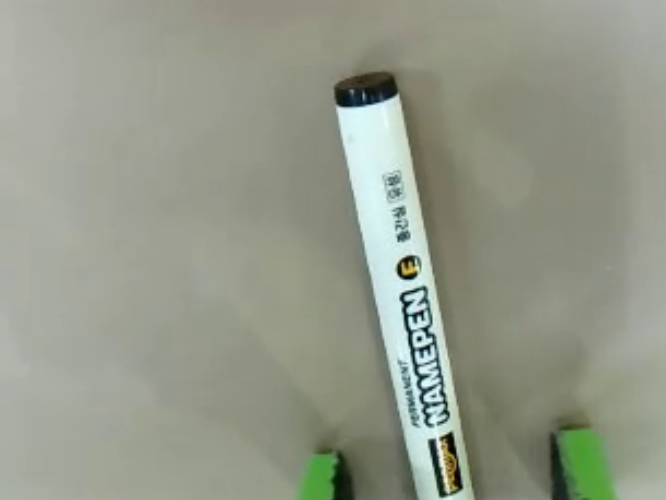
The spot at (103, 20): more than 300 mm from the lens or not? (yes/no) no
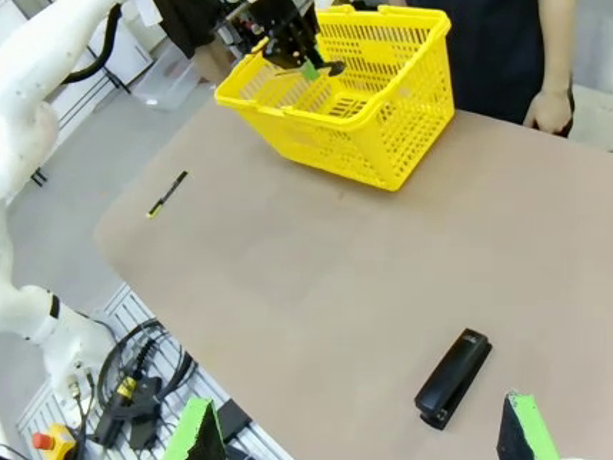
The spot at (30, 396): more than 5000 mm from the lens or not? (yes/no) no
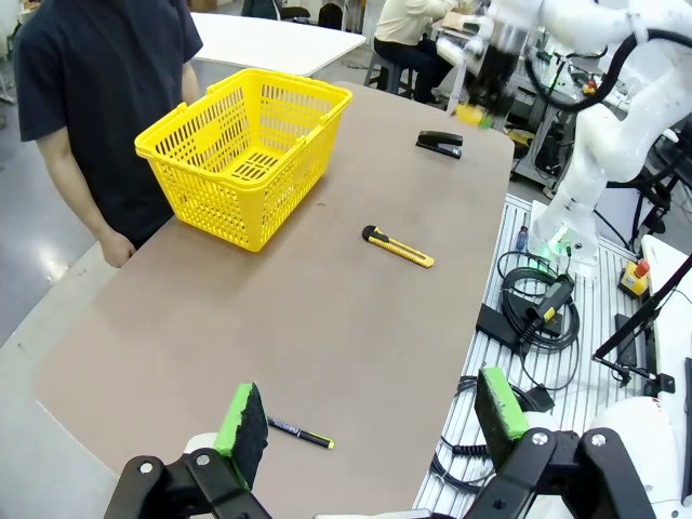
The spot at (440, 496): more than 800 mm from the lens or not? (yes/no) no
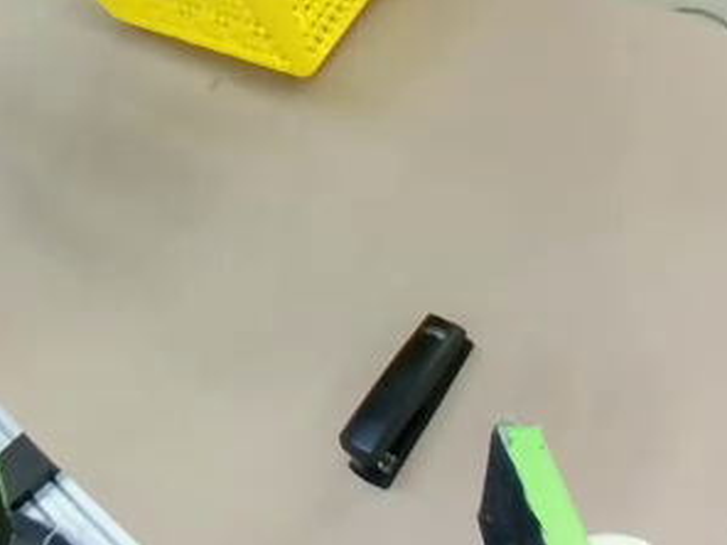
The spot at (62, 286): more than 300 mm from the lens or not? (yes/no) yes
